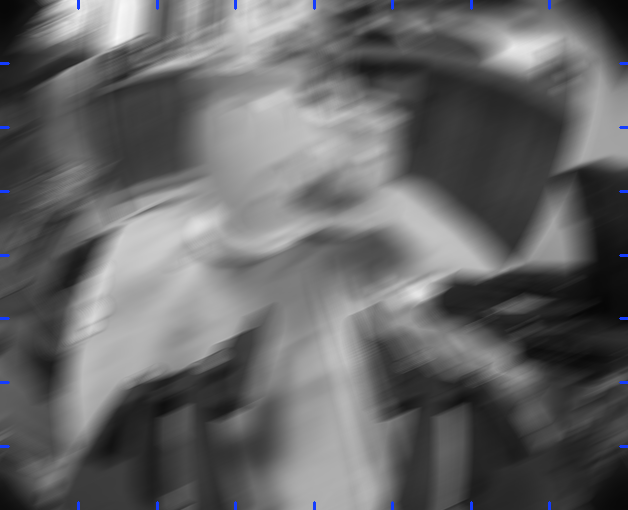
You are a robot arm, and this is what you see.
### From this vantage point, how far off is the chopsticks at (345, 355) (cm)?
14 centimetres

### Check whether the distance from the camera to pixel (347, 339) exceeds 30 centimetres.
no

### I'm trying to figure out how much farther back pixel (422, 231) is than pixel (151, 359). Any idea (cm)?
14 centimetres

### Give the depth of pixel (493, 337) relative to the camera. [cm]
10 centimetres

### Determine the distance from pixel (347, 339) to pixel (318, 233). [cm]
11 centimetres

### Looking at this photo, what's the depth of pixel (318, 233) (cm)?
23 centimetres

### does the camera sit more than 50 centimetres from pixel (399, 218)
no

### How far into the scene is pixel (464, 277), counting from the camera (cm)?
15 centimetres

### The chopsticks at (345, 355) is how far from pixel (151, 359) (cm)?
12 centimetres

